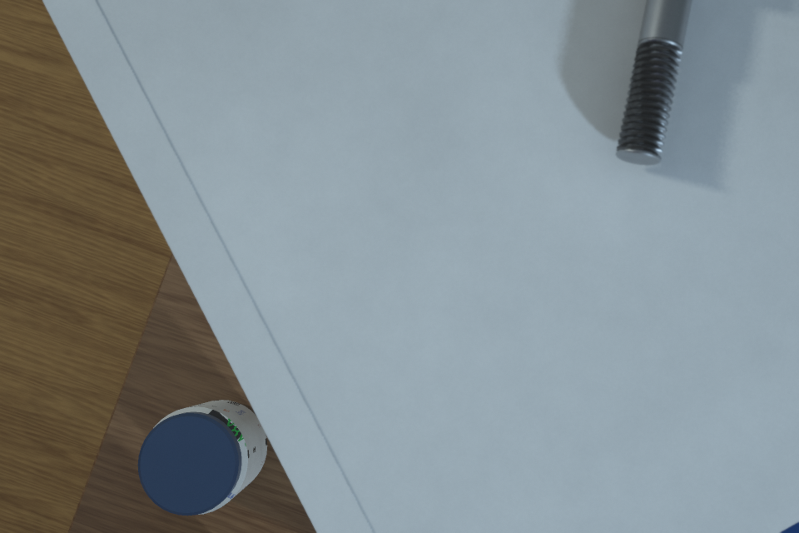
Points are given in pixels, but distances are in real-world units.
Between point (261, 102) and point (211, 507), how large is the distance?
1.254 ft

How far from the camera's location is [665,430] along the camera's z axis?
9.06 inches

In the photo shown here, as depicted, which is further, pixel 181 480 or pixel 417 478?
pixel 181 480

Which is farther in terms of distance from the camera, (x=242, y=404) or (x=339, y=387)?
(x=242, y=404)

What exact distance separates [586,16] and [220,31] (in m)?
0.101

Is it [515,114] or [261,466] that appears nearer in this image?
[515,114]

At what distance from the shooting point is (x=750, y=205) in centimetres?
23.6

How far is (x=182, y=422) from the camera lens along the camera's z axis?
559 millimetres

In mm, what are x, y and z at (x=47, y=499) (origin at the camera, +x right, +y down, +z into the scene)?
(-584, 386, 1450)

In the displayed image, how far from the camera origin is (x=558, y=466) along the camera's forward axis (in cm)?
22.9

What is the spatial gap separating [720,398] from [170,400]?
51.6 centimetres

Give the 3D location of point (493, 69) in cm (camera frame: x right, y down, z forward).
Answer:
(2.6, -5.4, 24.0)

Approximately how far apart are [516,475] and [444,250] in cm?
6.2

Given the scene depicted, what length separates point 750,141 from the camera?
9.36 inches

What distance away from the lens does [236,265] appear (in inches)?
9.22

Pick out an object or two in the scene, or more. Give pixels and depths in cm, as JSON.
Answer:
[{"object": "bolt", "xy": [653, 81], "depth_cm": 22.5}]

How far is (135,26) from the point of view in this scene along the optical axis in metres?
0.241

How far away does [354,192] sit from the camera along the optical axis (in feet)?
0.775
